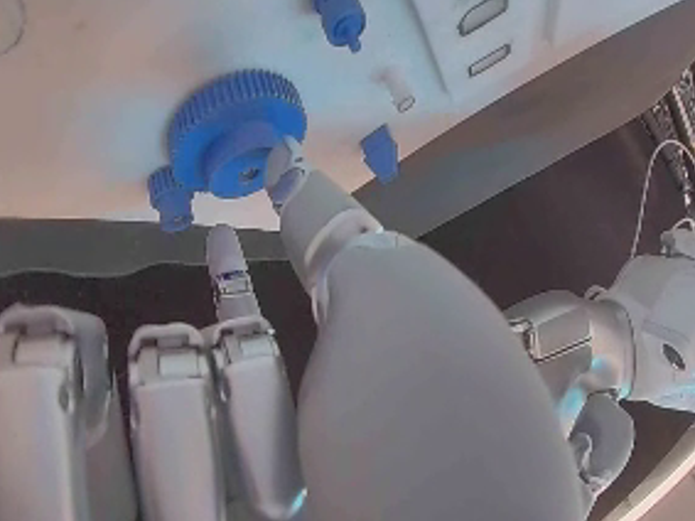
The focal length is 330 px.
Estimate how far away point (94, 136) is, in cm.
10.1
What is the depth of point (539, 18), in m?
0.122
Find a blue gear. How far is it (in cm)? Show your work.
Pixel: (222, 136)
Edges: (187, 188), (278, 75)
Size in pixels = sqrt((278 - 187)**2 + (188 - 75)**2) = 145 px
True size ~ 5.3 cm
Depth = focal length * true size / size in pixels = 330 * 5.3 / 145 = 12.1 cm
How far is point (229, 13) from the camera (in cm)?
8.6
